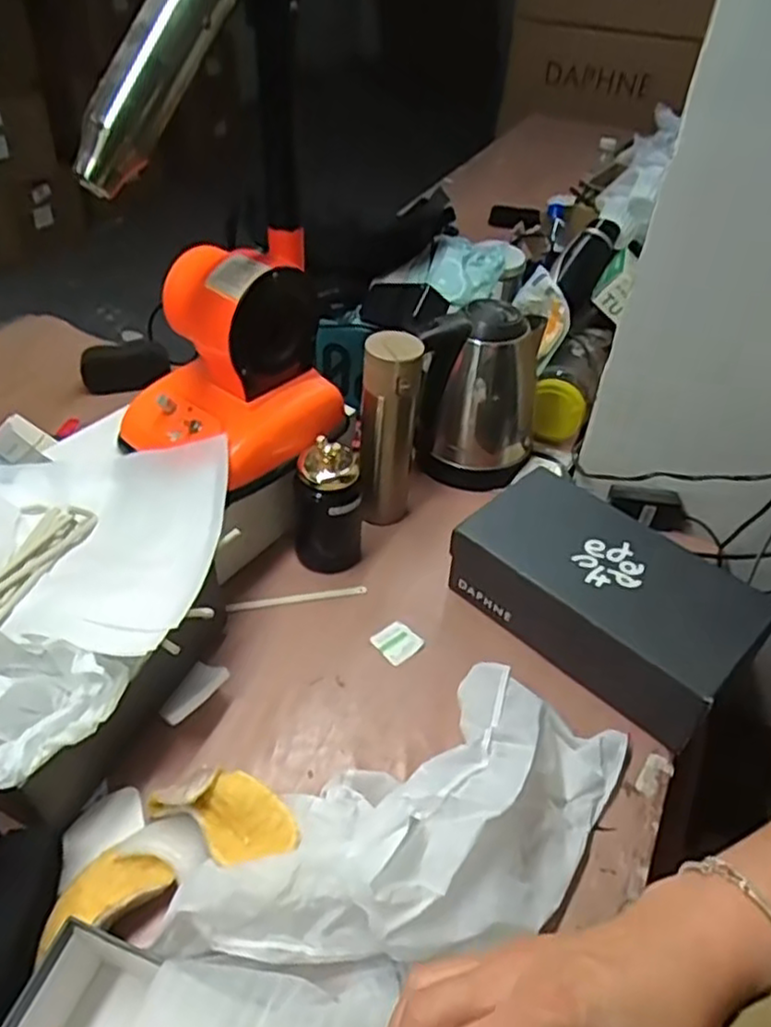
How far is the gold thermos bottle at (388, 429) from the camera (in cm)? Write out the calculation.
Edges: (395, 331), (384, 525)
Actual size: about 22.8 cm
Size in pixels = sqrt((395 - 384)^2 + (525 - 331)^2) = 194 px
Focal length: about 710 px
Depth = focal length * actual size / size in pixels = 710 * 22.8 / 194 = 83.4 cm
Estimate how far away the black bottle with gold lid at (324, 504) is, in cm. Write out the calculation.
Edges: (325, 436), (322, 573)
Actual size: about 15.5 cm
Size in pixels = sqrt((325 - 322)^2 + (573 - 436)^2) = 137 px
Depth = focal length * actual size / size in pixels = 710 * 15.5 / 137 = 80.3 cm
